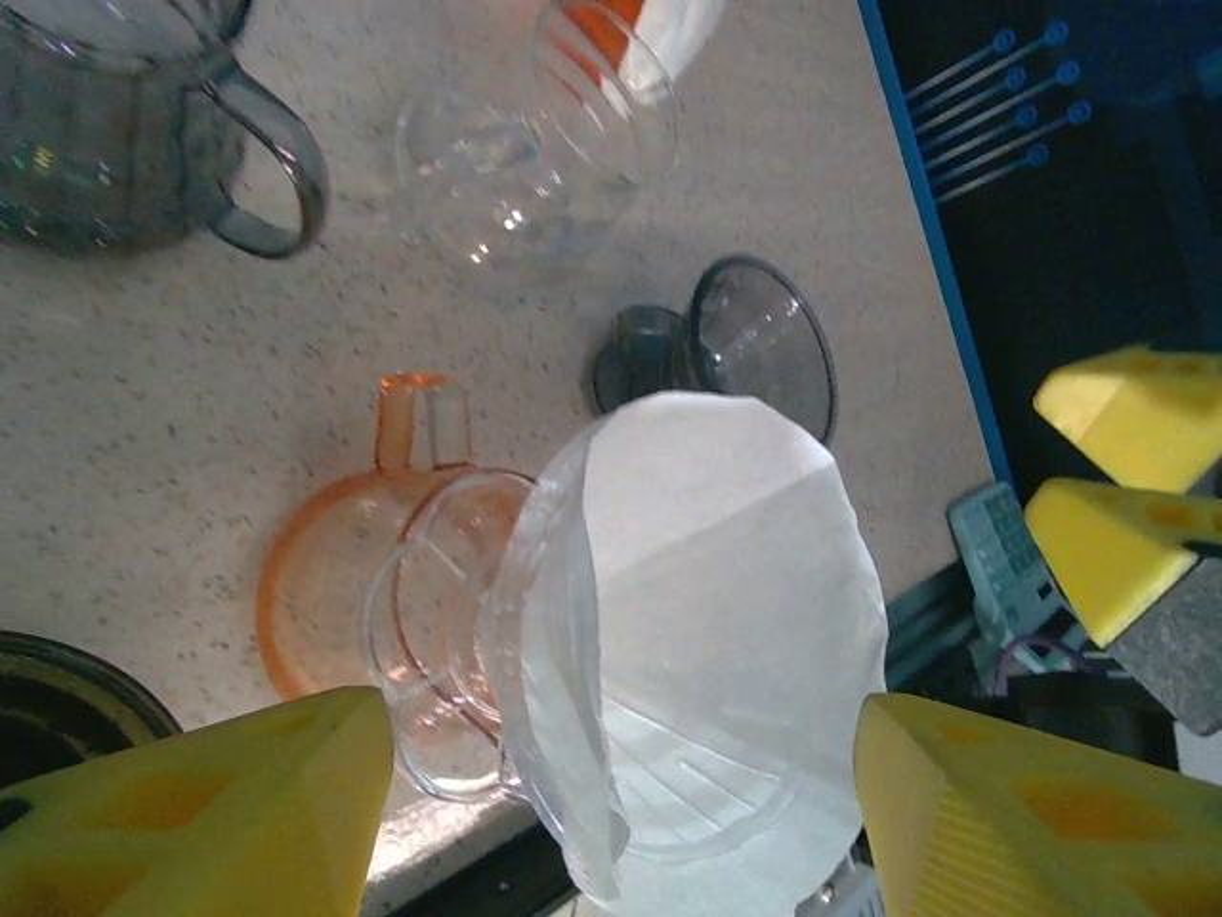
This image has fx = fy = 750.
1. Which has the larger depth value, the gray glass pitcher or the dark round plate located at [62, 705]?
the gray glass pitcher
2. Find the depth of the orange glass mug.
approx. 29.2 cm
